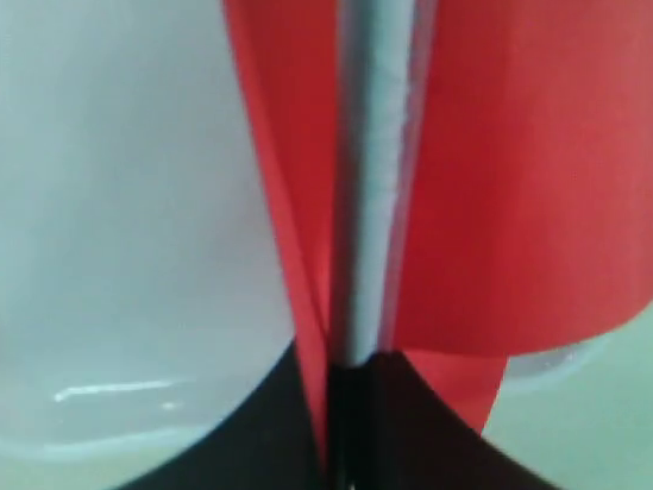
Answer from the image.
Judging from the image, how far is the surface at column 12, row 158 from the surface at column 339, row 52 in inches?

About 3.0 in

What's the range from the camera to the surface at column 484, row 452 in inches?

About 2.8 in

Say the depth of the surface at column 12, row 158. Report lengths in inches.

About 5.2 in

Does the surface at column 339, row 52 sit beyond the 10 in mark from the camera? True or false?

False

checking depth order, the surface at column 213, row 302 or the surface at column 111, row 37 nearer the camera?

The surface at column 111, row 37

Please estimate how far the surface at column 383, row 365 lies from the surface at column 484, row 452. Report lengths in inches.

About 1.0 in

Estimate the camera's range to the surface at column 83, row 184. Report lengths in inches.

About 5.4 in

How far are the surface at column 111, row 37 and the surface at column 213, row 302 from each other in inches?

About 2.9 in

